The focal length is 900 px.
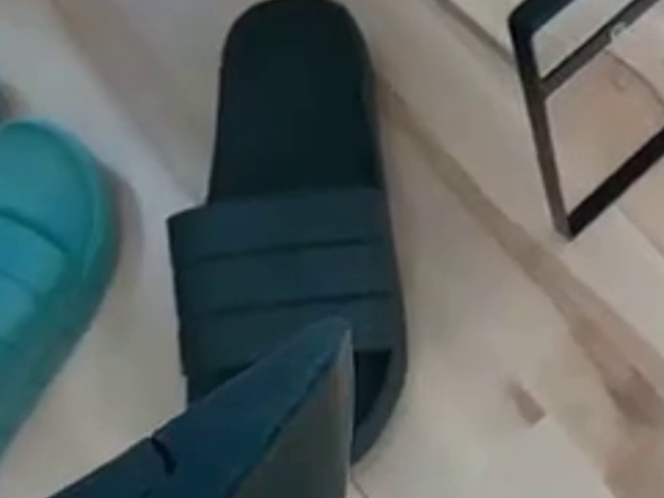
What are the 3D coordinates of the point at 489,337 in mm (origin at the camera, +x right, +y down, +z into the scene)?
(75, 41, 418)

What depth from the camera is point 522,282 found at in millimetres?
422

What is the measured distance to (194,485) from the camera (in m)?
0.07

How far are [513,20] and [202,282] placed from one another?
0.635 ft

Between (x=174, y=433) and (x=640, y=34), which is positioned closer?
(x=174, y=433)

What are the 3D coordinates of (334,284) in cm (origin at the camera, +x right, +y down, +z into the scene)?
(0.3, 1.5, 39.4)

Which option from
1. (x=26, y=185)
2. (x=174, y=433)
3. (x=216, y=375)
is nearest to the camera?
(x=174, y=433)

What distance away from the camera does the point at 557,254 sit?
42.2cm

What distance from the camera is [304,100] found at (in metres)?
0.45

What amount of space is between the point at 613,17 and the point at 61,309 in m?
0.30

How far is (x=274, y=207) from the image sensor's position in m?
0.40

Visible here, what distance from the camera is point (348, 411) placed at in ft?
0.33

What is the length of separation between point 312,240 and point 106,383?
141 mm

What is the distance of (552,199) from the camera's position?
0.38 meters

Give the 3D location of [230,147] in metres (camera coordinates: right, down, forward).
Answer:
(-0.048, -0.050, 0.450)

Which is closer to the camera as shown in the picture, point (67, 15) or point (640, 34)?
point (640, 34)

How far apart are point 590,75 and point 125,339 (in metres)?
0.27

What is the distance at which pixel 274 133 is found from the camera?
1.458 ft

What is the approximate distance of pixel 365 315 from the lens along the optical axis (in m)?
0.40

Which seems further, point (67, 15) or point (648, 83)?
point (67, 15)

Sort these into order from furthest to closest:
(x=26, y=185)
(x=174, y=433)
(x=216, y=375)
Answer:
(x=26, y=185), (x=216, y=375), (x=174, y=433)

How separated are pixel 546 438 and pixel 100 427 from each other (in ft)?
0.71

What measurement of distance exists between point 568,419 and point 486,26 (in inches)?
7.32
